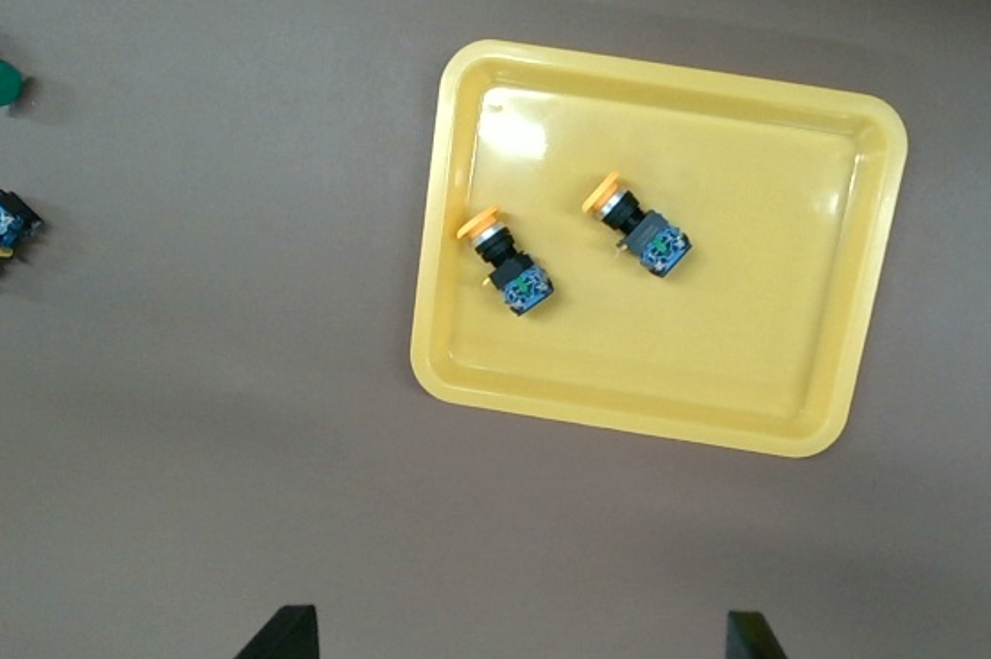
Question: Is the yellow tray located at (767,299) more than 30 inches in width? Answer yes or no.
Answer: No

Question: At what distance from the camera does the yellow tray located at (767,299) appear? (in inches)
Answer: 21.1

